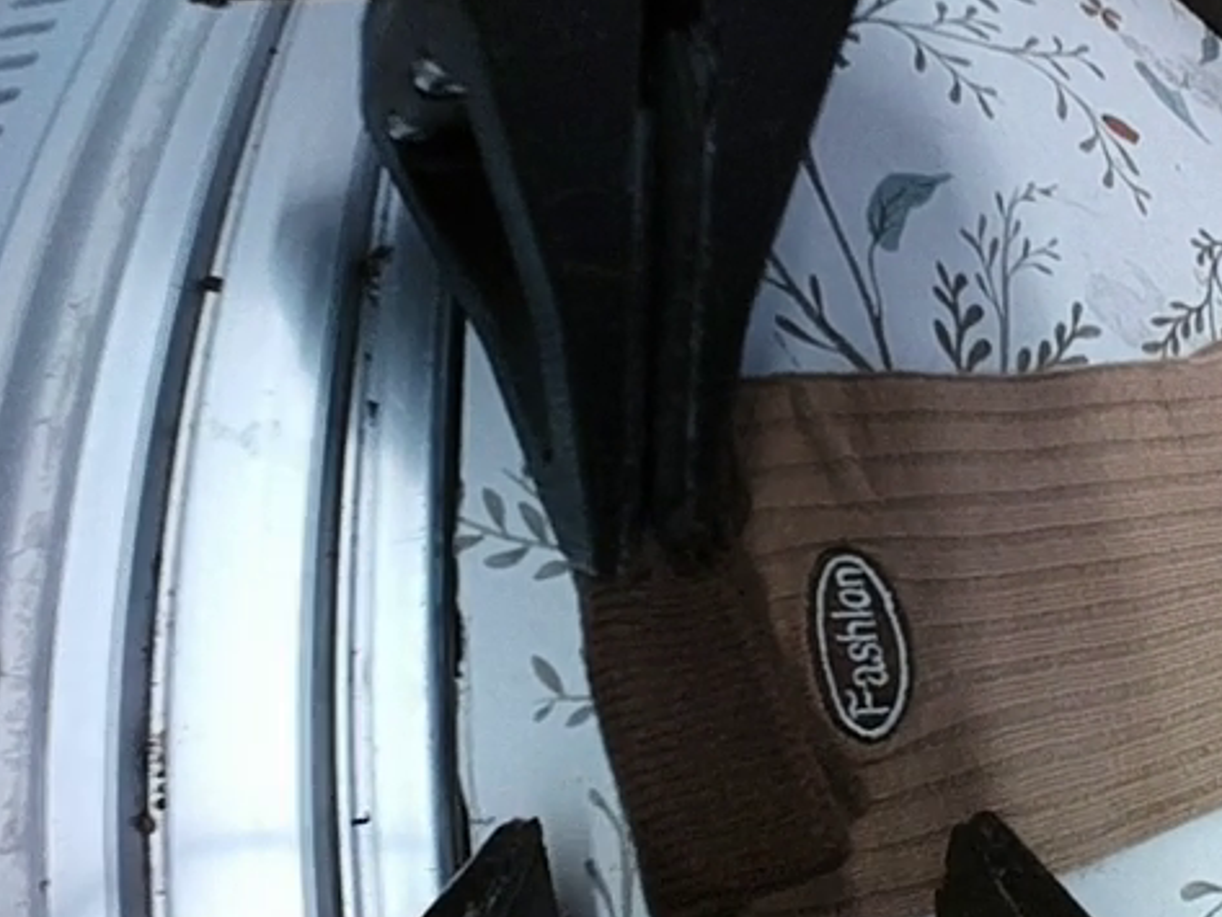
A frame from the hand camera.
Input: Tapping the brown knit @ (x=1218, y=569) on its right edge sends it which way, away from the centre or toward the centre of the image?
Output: Toward the centre
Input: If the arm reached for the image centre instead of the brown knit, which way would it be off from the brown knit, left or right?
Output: Left
